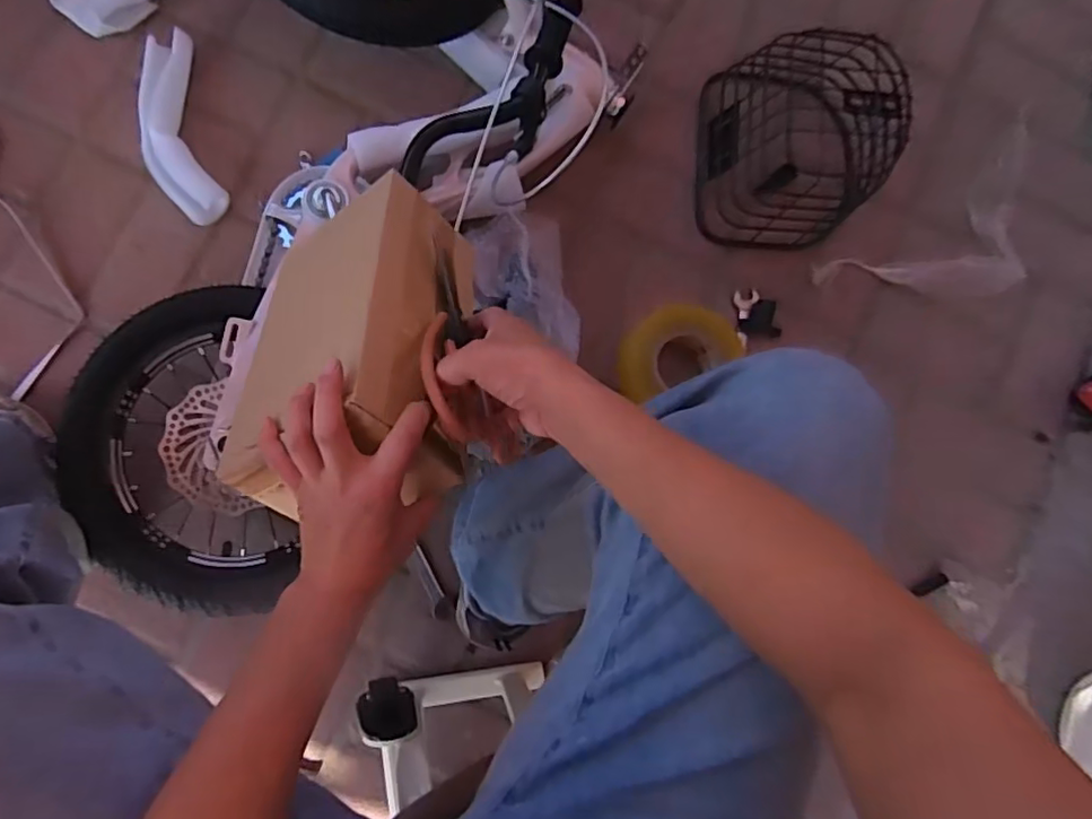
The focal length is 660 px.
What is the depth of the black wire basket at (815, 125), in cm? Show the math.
Endpoints: (802, 30), (802, 249)
Real size ≈ 26.5 cm
Apparent size = 249 - 30 = 219 px
Depth = focal length · real size / apparent size = 660 · 26.5 / 219 = 79.9 cm
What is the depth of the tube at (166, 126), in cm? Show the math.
Endpoints: (151, 36), (197, 225)
Real size ≈ 24.1 cm
Apparent size = √((197 - 151)² + (225 - 36)²) = 195 px
Depth = focal length · real size / apparent size = 660 · 24.1 / 195 = 81.6 cm
